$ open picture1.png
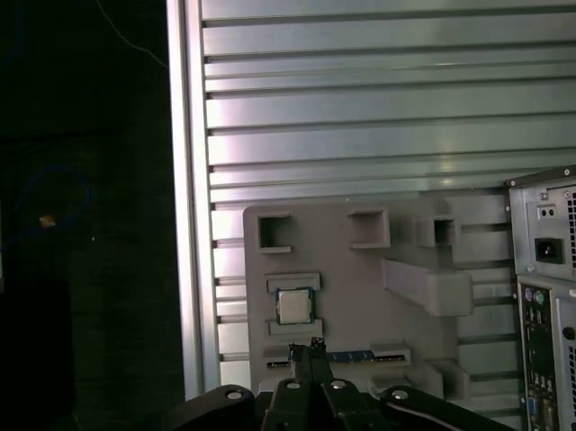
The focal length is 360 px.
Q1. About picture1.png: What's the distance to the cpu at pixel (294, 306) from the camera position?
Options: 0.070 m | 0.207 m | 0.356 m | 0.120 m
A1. 0.356 m

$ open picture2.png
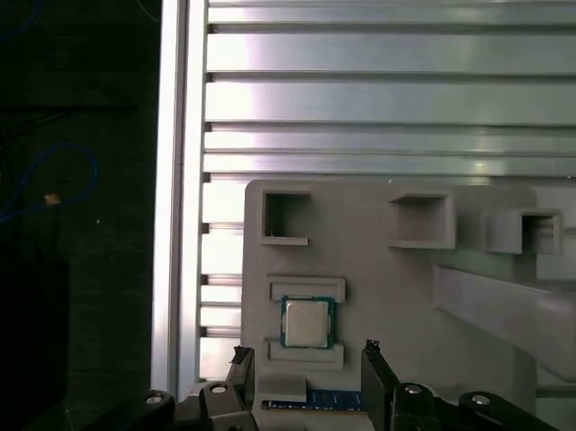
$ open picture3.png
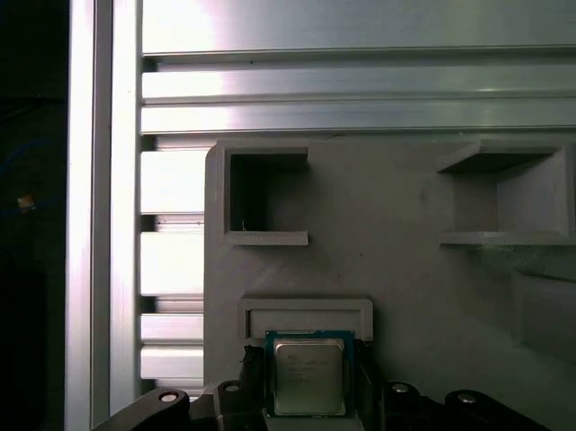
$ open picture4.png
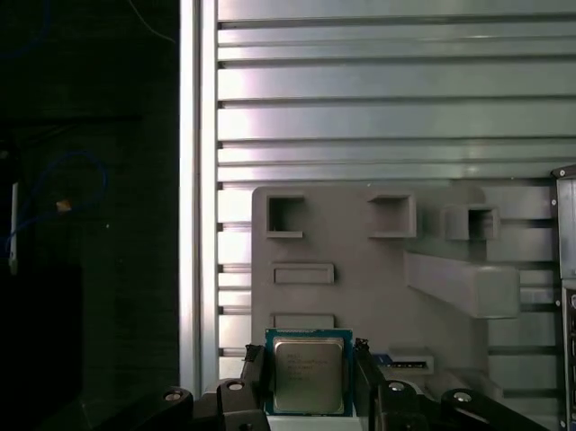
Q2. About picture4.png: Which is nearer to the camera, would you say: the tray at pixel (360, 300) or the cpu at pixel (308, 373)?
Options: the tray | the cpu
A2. the cpu

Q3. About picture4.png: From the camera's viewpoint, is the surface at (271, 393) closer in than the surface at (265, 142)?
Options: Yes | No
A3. Yes

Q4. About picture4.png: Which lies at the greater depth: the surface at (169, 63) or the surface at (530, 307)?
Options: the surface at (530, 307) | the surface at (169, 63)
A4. the surface at (169, 63)

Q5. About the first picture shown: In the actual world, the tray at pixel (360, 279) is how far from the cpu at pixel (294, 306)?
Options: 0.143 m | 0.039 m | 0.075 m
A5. 0.075 m

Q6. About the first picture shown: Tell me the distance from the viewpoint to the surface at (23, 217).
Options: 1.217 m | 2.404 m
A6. 1.217 m

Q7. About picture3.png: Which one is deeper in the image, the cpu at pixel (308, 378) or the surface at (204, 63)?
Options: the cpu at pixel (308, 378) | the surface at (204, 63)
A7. the surface at (204, 63)

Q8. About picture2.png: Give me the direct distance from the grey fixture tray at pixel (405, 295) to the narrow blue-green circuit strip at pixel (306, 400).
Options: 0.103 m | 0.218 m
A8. 0.103 m

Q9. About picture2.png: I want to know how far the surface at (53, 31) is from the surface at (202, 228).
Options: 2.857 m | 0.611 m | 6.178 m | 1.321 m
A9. 1.321 m

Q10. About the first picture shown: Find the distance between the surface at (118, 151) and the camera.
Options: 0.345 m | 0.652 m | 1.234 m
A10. 1.234 m

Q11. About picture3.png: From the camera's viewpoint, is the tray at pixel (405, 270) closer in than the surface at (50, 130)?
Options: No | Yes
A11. Yes

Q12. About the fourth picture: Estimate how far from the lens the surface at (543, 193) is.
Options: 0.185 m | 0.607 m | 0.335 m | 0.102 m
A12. 0.335 m

